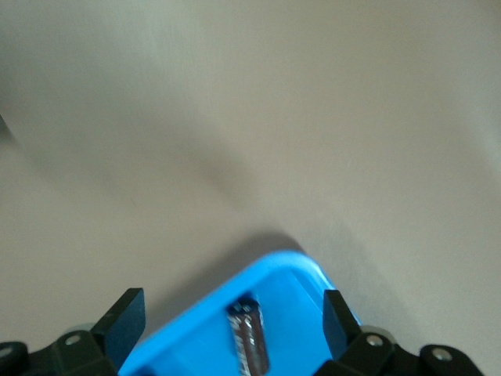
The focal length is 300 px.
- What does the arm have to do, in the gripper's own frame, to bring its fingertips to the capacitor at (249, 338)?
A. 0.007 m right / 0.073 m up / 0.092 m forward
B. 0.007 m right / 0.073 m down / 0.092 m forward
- B
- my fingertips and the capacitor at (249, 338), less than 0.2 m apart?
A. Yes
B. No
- A
